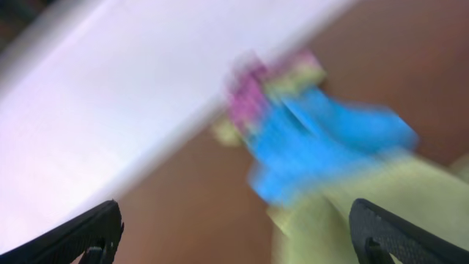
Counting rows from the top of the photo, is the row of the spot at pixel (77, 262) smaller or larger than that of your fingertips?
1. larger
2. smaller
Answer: 1
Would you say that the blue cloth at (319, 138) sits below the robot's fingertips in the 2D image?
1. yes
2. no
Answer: 2
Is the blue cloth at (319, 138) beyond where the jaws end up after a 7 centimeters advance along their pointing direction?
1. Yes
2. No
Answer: 1
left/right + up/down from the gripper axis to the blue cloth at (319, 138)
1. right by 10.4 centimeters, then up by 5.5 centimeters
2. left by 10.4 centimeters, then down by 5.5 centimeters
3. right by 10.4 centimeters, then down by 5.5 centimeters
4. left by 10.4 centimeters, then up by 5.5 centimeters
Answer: 3
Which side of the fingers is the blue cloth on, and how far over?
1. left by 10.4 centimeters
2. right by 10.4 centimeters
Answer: 2
